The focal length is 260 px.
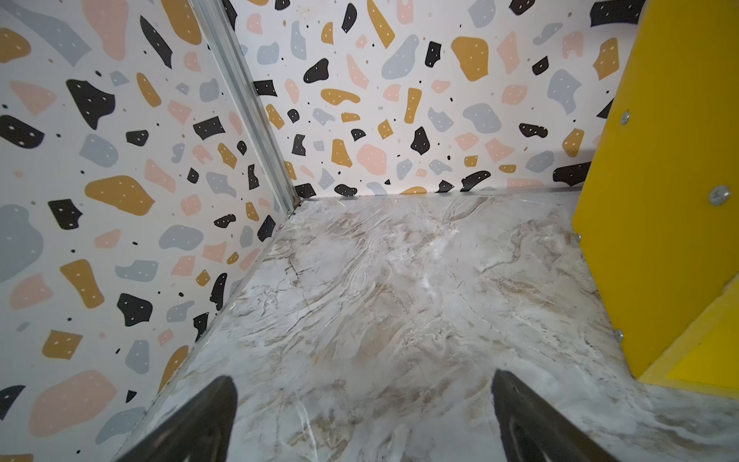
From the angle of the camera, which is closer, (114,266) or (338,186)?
(114,266)

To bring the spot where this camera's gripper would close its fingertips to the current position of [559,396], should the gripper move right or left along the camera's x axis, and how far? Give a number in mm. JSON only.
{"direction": "right", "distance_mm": 159}

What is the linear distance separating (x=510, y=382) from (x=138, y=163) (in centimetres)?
42.1

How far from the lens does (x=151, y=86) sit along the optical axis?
1.079 feet

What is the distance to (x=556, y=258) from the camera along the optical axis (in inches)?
12.20

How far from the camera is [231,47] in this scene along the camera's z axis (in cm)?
40.5

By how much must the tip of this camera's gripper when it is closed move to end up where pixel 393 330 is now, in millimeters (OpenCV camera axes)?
(32, 37, 188)

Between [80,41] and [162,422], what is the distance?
37.5cm

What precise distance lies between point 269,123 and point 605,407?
570 millimetres

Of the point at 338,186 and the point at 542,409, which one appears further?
the point at 338,186

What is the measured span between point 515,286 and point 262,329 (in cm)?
30.1

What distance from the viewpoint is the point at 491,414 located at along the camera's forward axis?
21.0 centimetres

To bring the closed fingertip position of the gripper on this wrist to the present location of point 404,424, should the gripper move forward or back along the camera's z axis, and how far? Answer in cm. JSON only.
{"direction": "forward", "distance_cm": 12.3}

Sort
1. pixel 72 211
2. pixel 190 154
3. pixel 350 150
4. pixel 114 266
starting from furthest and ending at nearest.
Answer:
pixel 350 150 → pixel 190 154 → pixel 114 266 → pixel 72 211

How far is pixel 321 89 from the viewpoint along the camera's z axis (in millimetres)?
431

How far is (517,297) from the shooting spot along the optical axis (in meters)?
0.28

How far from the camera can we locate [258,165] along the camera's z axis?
19.85 inches

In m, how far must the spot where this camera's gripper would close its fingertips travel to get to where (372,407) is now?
0.16

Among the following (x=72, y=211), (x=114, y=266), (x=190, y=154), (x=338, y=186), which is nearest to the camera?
(x=72, y=211)

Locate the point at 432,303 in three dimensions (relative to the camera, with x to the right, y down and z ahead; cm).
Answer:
(7.7, 6.4, 29.8)

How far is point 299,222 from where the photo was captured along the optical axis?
478 mm

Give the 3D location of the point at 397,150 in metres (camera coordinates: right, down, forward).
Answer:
(0.058, -0.156, 0.466)

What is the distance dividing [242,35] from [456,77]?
338 mm

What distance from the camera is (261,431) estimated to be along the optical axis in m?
0.24

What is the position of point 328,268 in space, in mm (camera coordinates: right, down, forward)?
(-53, 33, 376)

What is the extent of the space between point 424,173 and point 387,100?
0.14 meters
